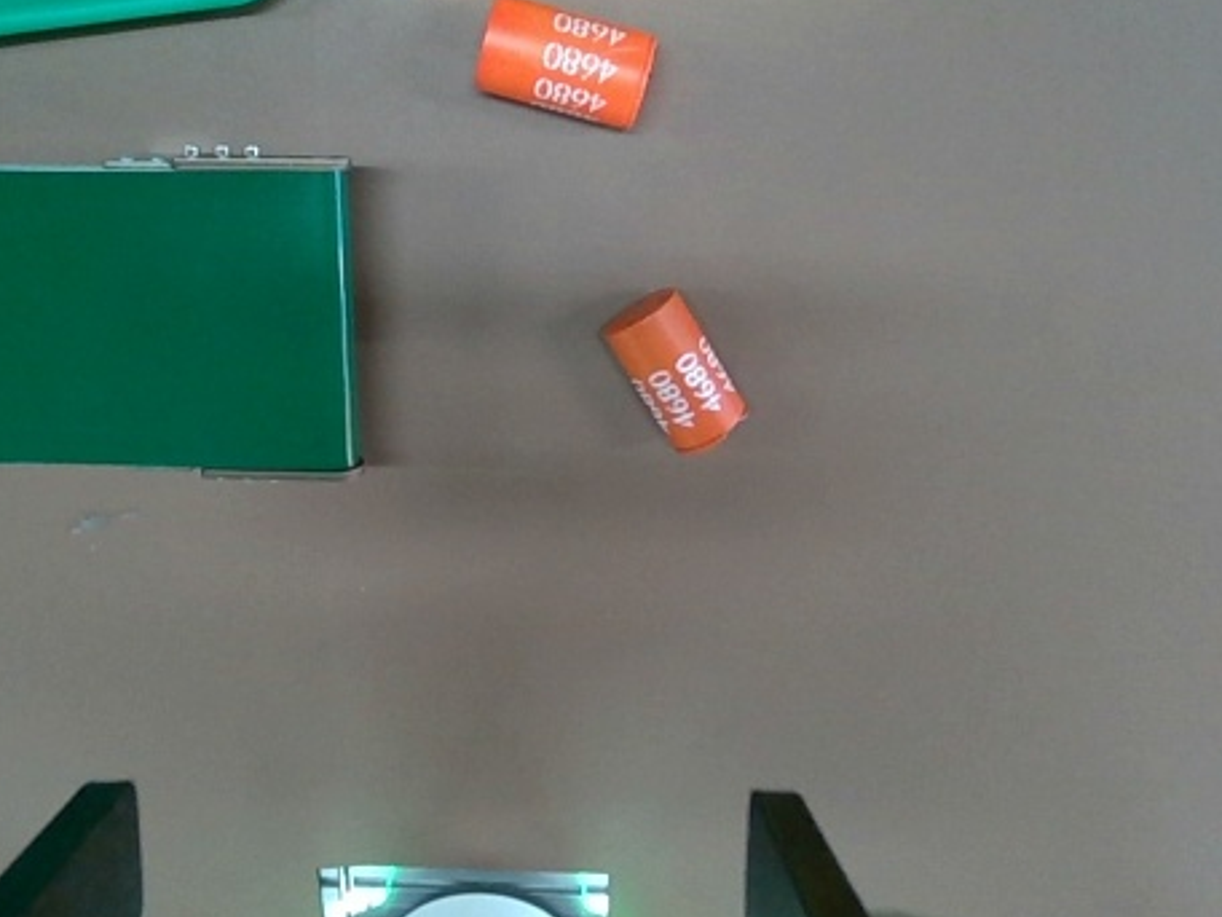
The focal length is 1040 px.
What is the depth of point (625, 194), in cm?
55.3
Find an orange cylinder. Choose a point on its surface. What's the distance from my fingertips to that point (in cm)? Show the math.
Where the fingertips would meet: pixel (453, 816), depth ≈ 16.4 cm
Orange cylinder: pixel (655, 339), depth ≈ 53.5 cm
Ahead = object depth − fingertip depth = 53.5 − 16.4 = 37.1 cm
Right of the fingertips ≈ 8.0 cm
Down from the fingertips ≈ -11.1 cm
Total distance = √(ahead² + right² + down²) = √(37.1² + 8.0² + (-11.1)²) = 39.5 cm
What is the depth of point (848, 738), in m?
0.66
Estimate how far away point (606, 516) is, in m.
0.61
